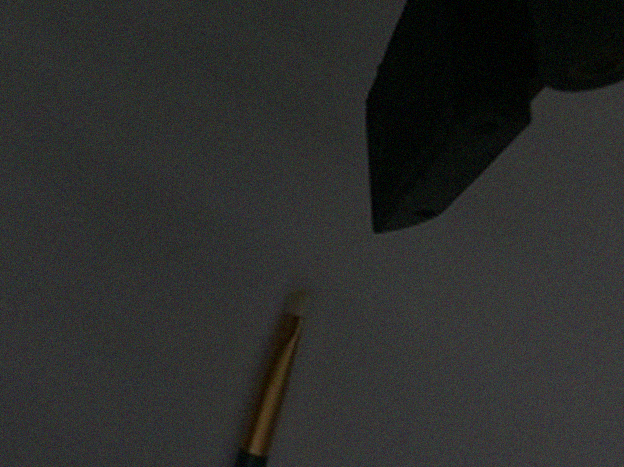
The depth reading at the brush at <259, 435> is 145 mm.
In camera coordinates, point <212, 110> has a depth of 159 mm.
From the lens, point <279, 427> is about 150 mm away.
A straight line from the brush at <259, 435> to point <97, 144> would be 86 mm long.
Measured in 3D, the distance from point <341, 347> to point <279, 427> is 26 mm.
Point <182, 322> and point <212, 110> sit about 57 mm from each other.
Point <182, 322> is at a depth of 151 mm.
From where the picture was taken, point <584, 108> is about 172 mm away.
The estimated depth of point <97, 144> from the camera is 154 mm.
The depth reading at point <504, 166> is 167 mm.
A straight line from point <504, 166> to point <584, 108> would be 28 mm long.
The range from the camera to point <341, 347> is 155 mm.
